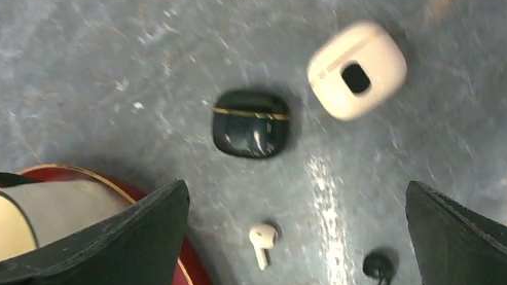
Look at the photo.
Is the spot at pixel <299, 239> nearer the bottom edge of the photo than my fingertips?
Yes.

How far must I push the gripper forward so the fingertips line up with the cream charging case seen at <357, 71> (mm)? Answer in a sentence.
The approach-axis offset between the TCP and the cream charging case seen at <357, 71> is 87 millimetres.

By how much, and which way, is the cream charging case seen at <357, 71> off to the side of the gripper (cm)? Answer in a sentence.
In the left-right direction, the cream charging case seen at <357, 71> is displaced from the claw by 3.3 centimetres to the right.

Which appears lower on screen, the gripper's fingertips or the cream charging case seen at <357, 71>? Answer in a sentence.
In the image, the gripper's fingertips appear lower than the cream charging case seen at <357, 71>.

